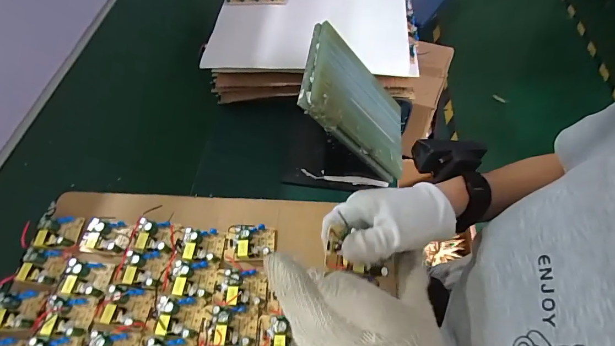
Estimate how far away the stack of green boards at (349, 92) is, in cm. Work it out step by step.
Endpoints: (306, 58), (402, 172)
Real span ≈ 25.8 cm
Span in pixels = √((402 − 306)² + (172 − 58)²) = 149 px
Focal length ≈ 330 px
Depth = focal length × real span / span in pixels = 330 × 25.8 / 149 = 57.1 cm
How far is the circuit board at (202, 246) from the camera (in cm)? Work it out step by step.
Endpoints: (175, 244), (224, 244)
Real span ≈ 5.1 cm
Span in pixels = 224 − 175 = 49 px
Depth = focal length × real span / span in pixels = 330 × 5.1 / 49 = 34.3 cm
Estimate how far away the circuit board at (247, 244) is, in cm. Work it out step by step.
Endpoints: (224, 243), (276, 243)
Real span ≈ 5.4 cm
Span in pixels = 276 − 224 = 52 px
Depth = focal length × real span / span in pixels = 330 × 5.4 / 52 = 34.3 cm
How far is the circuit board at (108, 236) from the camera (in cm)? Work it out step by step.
Endpoints: (81, 236), (130, 236)
Real span ≈ 5.2 cm
Span in pixels = 130 − 81 = 49 px
Depth = focal length × real span / span in pixels = 330 × 5.2 / 49 = 35.0 cm
